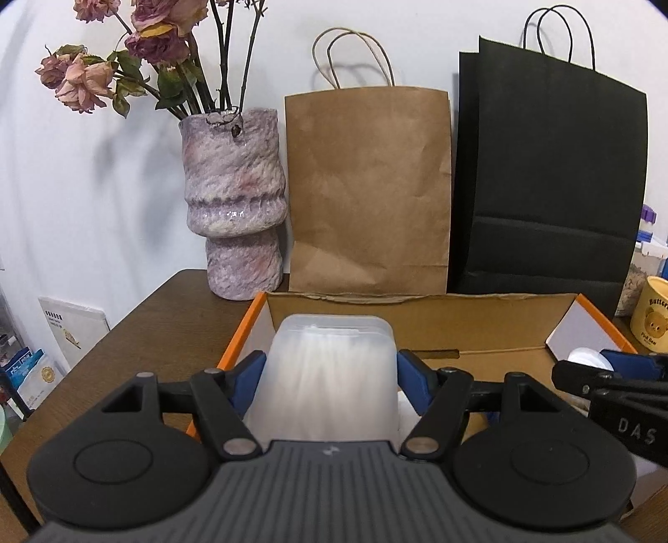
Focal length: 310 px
**Question:** Is the point at 492,338 farther from the camera than the point at 363,499?
**Answer:** Yes.

**Question:** From this vantage point, how far off is the point at 194,90 (centimeters)? No need to be exact. Just the number.
**Answer:** 30

**Question:** the point at 377,240 vs the point at 196,511, which is further away
**Answer:** point at 377,240

**Question:** Please tell me the depth of the point at 233,305 as seen from the camera. In centimeters, please. No need to be exact. Just the number.
**Answer:** 39

**Question:** I need the actual distance from the point at 233,305 to the point at 194,90, not the on-screen one. In centimeters, please. No need to be exact. Just the number.
**Answer:** 28

**Question:** Tell me the distance from the camera to the point at 439,204. In centimeters, please. No need to be exact. Just the number.
**Answer:** 34

**Question:** How distant is the point at 363,499 from the point at 492,338 (centimeters)? No need to be exact. Just the number.
**Answer:** 29

